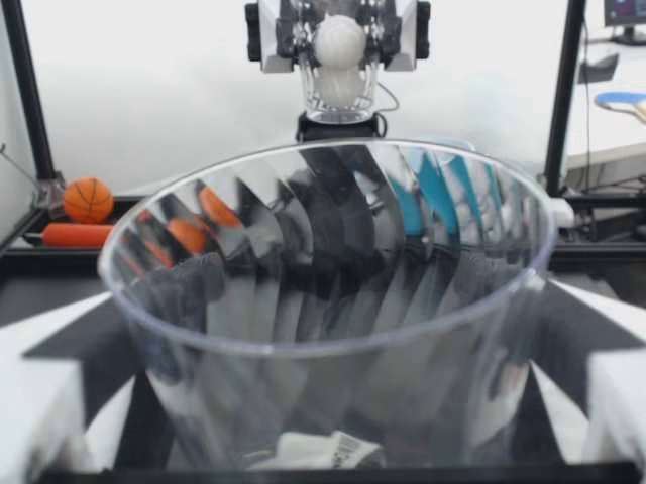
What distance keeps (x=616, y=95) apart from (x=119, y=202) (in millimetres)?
1014

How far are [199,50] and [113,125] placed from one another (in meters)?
0.17

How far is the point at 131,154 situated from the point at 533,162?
0.61 metres

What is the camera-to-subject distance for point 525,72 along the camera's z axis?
92.6 centimetres

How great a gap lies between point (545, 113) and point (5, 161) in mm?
760

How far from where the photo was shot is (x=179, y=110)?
97.6 cm

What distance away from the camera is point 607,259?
2.667 feet

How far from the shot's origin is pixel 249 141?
40.80 inches

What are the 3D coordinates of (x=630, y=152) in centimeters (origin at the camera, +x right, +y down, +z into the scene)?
(50.0, -15.0, 112.0)

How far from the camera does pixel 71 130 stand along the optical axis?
0.94m

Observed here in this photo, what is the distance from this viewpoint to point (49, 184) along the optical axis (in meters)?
0.93

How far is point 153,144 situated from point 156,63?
0.412 ft

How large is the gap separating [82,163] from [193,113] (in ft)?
0.60

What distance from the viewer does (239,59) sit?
37.90 inches

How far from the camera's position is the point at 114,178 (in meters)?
0.99

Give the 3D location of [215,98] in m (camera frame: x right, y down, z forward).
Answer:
(-0.195, -0.215, 0.985)

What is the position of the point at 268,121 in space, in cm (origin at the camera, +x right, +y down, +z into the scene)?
(-11.8, -18.6, 102.4)

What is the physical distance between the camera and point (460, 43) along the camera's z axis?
909 millimetres
